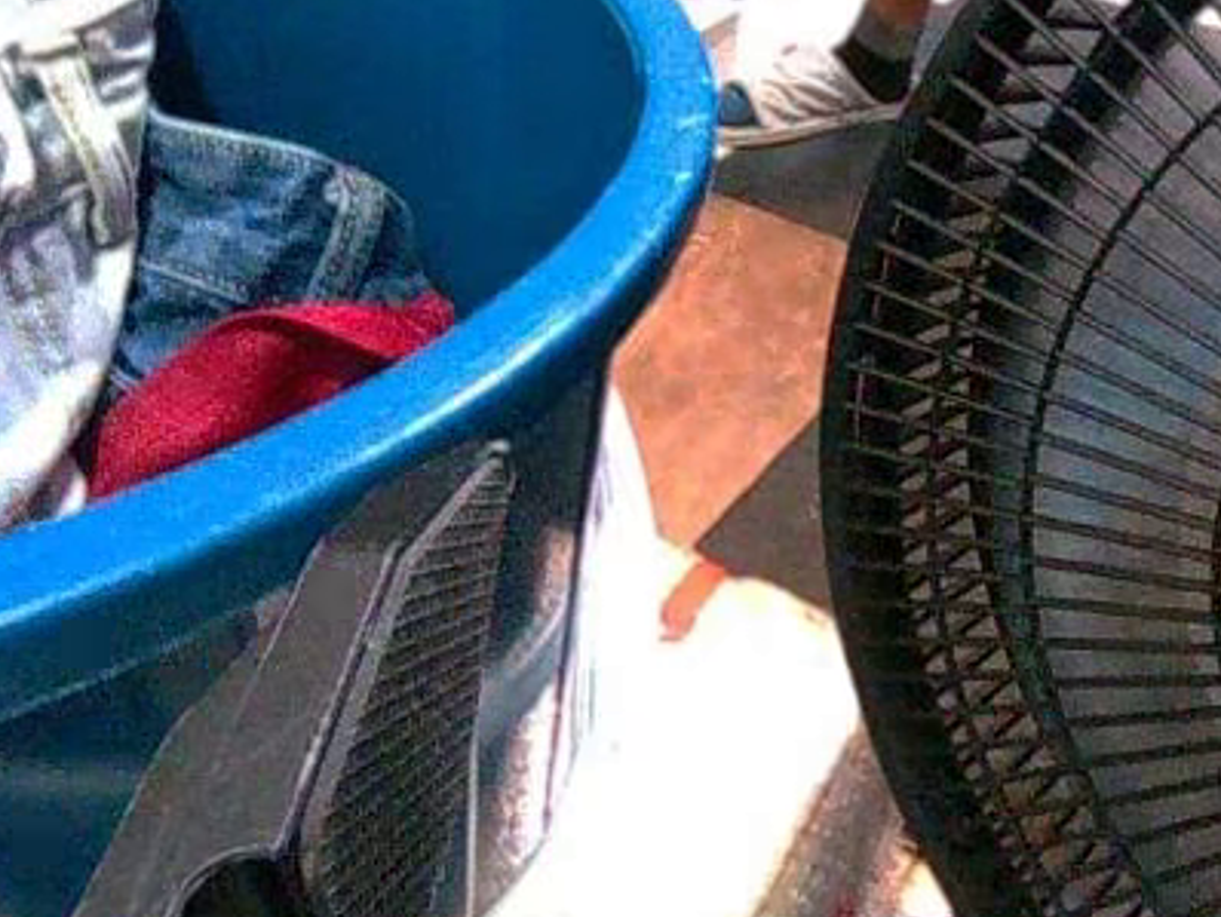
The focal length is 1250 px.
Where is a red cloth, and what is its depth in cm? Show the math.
Pixel: (253, 369)
Endpoints: (96, 444), (387, 306)
Apparent size = √((387 - 96)² + (444 - 306)²) = 322 px
Real size ≈ 7.8 cm
Depth = focal length × real size / apparent size = 1250 × 7.8 / 322 = 30.3 cm
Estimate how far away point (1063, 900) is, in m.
0.27
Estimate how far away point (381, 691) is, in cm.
8.0
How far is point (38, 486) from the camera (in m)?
0.30
